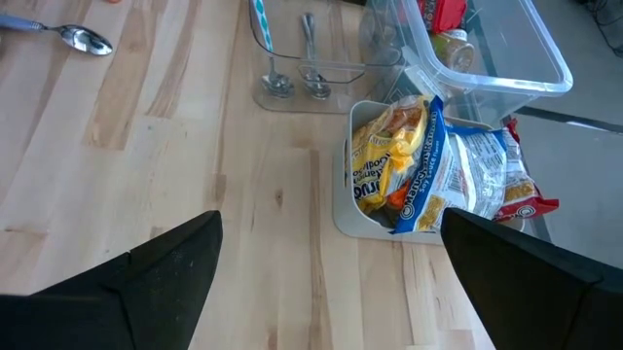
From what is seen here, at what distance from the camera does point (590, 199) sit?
1761 millimetres

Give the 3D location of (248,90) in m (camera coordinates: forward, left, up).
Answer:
(0.414, 0.079, 0.108)

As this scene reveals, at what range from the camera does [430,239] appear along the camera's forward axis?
0.361 meters

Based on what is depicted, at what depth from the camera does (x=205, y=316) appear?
0.967ft

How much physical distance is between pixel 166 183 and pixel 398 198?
0.241 metres

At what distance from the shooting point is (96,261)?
29.1 centimetres

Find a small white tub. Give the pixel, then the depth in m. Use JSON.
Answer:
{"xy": [352, 185], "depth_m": 0.309}

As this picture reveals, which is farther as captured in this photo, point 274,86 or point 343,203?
point 274,86

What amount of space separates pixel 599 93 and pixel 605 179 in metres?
0.780

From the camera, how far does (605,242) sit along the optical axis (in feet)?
5.403

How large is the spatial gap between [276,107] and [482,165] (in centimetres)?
24.8

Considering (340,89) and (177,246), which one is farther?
(340,89)

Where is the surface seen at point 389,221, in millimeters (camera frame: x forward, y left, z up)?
(326, -83, -49)

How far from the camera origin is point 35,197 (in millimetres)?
299

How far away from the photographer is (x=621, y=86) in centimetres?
236.3

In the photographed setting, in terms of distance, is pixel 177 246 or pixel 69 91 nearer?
pixel 177 246

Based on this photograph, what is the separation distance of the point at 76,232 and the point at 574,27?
354.8 centimetres

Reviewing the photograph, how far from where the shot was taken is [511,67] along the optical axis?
40.9 centimetres
